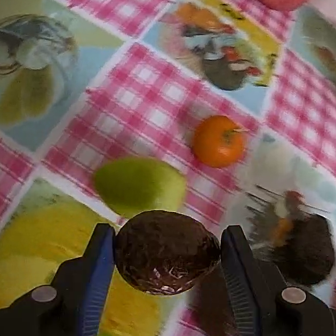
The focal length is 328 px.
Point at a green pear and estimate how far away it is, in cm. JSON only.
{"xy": [140, 187], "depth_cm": 17.3}
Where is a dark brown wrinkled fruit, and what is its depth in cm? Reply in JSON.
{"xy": [166, 257], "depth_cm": 10.3}
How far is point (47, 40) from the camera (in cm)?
22.2
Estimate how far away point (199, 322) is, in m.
0.184
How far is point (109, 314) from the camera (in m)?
0.168
